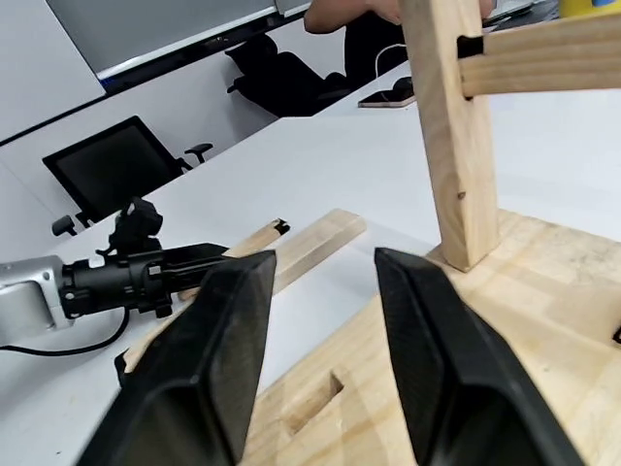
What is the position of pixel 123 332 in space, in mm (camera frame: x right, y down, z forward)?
(-193, 86, 298)

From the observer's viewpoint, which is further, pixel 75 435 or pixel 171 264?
pixel 171 264

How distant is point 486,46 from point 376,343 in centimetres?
15.4

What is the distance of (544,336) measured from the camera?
14.1 cm

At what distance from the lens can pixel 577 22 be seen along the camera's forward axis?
100 mm

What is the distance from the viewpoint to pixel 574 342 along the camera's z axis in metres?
0.13

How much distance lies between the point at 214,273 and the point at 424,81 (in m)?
0.14

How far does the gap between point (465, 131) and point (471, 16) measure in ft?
0.17

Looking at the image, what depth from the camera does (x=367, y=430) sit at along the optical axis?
13.5 centimetres

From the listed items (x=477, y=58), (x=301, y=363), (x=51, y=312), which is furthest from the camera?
(x=51, y=312)

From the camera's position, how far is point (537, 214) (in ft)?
0.79

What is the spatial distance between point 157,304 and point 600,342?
316 millimetres

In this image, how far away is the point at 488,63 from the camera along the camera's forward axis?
0.432 feet

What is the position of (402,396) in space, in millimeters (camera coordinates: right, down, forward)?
(24, 41, 81)

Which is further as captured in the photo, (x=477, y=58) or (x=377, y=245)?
(x=377, y=245)

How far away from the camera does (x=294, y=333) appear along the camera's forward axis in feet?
0.74

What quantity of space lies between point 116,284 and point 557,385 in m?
0.31

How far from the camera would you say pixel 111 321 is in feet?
1.04

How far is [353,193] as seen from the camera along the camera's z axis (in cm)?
36.6

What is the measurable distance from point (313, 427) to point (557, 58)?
18.8cm

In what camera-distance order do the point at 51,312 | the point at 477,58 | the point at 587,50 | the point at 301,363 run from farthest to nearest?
1. the point at 51,312
2. the point at 301,363
3. the point at 477,58
4. the point at 587,50

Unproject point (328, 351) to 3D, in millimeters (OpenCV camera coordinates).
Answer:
(8, 62, 174)
